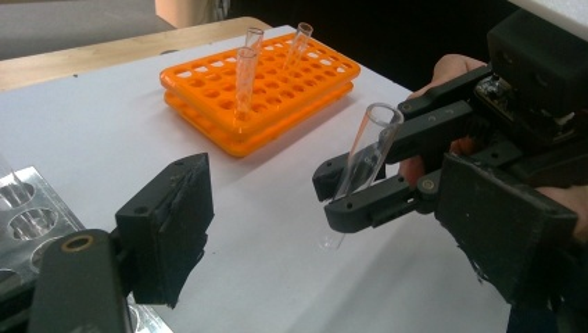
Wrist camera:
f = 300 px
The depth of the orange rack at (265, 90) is 326 mm.
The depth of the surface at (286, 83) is 345 mm.
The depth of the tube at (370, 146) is 127 mm.
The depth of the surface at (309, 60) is 402 mm.
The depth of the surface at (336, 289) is 235 mm.
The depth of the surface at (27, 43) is 1490 mm.
